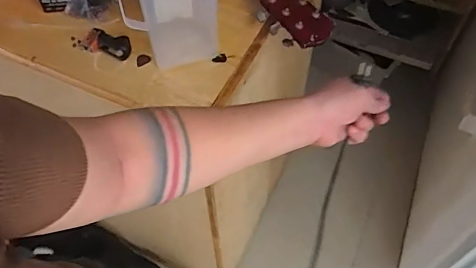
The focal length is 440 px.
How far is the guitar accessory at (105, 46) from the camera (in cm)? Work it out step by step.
Edge pixels: (83, 38), (131, 53)
Physical size ~ 8.9 cm
Apparent size = sqrt((131 - 83)**2 + (53 - 38)**2) = 50 px
Depth = focal length * physical size / apparent size = 440 * 8.9 / 50 = 78.3 cm
